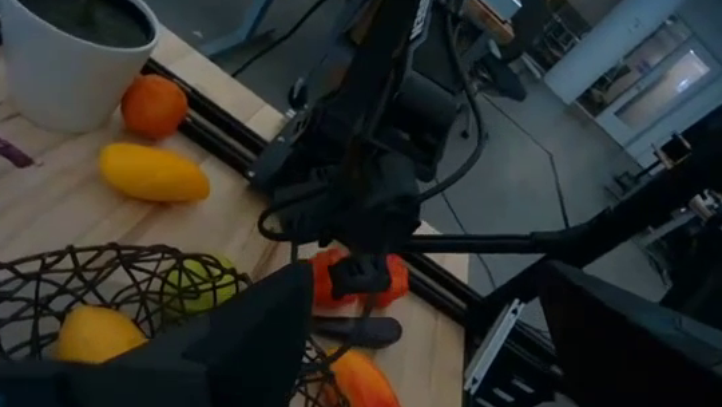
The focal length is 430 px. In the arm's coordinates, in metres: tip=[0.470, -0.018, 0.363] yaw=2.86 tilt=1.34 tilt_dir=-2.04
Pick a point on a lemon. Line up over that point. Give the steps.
Lemon: at (99, 334)
Where the gripper would land: below the picture
Gap right in the picture ≈ -0.070 m
Gap up in the picture ≈ 0.123 m
Picture right, in the arm's axes = (cos(yaw), sin(yaw)) = (cos(2.86), sin(2.86)) = (-0.961, 0.278)
Picture up, in the arm's axes = (-sin(yaw), cos(yaw)) = (-0.278, -0.961)
Move = gap right × picture right + gap up × picture up = -0.070 × (-0.961, 0.278) + 0.123 × (-0.278, -0.961) = (0.033, -0.138) m
Goal = tip + move = (0.470, -0.018) + (0.033, -0.138) = (0.503, -0.156) m
Length of the move = √(0.033² + (-0.138)²) = 0.142 m
Lined up to begin with (within 0.02 m)? 0.142 ≥ 0.02, so no
